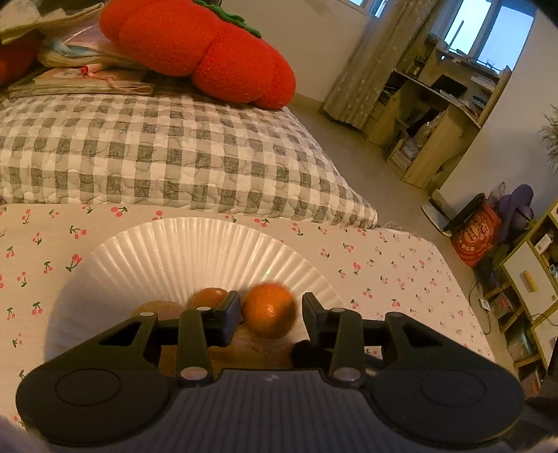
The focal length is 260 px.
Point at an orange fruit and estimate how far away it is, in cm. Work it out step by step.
Position in the image: (268, 305)
Edges: (268, 282), (268, 339)
Apparent size = 339 - 282 = 57 px
Physical size ≈ 3.7 cm
Distance from the camera = focal length * physical size / apparent size = 260 * 3.7 / 57 = 16.9 cm
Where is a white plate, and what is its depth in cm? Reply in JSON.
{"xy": [169, 258], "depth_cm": 18.1}
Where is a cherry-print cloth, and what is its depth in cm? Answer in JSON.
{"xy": [380, 271], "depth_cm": 31.4}
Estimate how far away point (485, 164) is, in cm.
123.6
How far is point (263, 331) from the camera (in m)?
0.15
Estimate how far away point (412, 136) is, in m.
1.56
